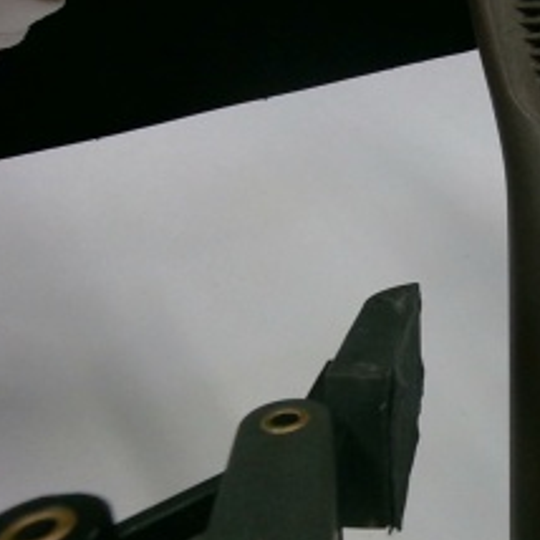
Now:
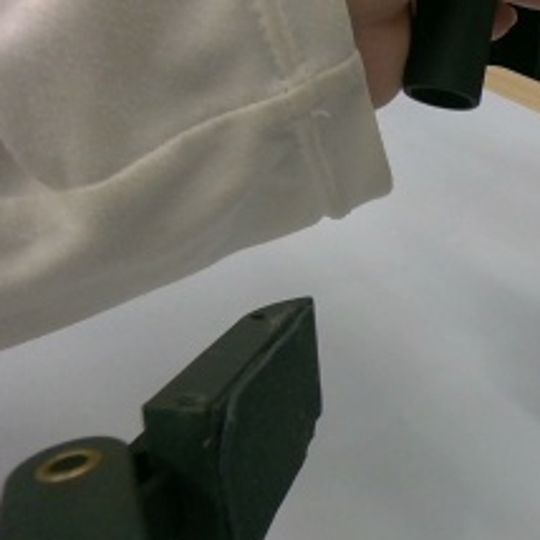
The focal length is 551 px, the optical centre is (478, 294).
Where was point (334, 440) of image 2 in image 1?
hidden
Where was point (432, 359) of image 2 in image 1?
[492, 350]
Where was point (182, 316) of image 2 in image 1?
[249, 286]
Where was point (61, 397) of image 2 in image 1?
[135, 356]
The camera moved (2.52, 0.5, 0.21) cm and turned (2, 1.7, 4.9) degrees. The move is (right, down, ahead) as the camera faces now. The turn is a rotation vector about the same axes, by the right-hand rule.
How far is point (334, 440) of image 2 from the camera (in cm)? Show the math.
Match in image 1: hidden, so can't triangulate
Estimated depth ~ 24.4 cm
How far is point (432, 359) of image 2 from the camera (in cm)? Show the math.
Match in image 1: (492, 350)
Lens distortion: small
With the camera's turn undone = (492, 350) rotated by (-2, -1.7, -4.9) degrees = (481, 369)
Disparity in x = 481 - 432 = 49 px
Pixels from centre = 481 - 478 = 3 px
Depth = (focal length * move right - pixels from centre * move ahead) / disparity = (551 * 2.52 - 3 * 0.21) / 49 = (1388.52 - 0.63) / 49 = 1387.89 / 49 = 28.3 cm
